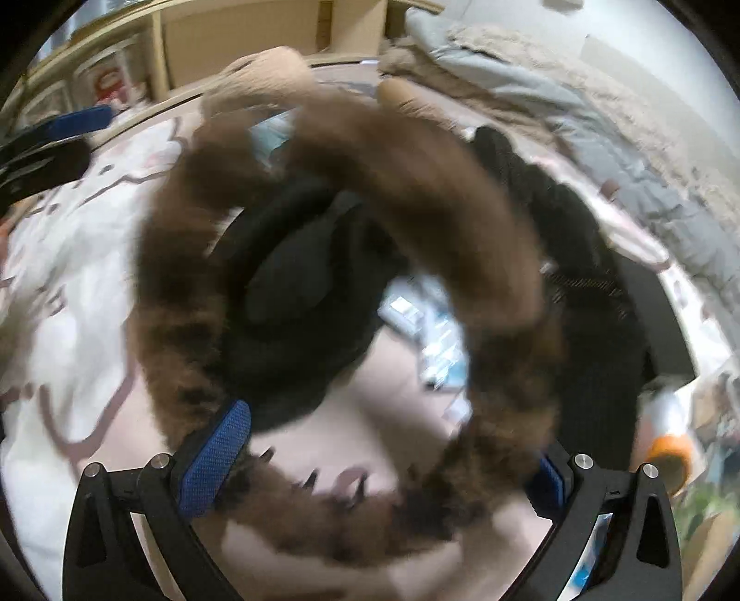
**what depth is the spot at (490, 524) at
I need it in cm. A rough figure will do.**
It's about 10 centimeters away.

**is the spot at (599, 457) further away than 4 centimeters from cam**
yep

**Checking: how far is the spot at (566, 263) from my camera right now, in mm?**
142 millimeters.

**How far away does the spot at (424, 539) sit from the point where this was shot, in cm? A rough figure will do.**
Depth: 9 centimeters.

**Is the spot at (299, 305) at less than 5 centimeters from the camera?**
nope

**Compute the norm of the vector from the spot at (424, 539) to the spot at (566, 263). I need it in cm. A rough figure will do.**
About 16 centimeters apart.

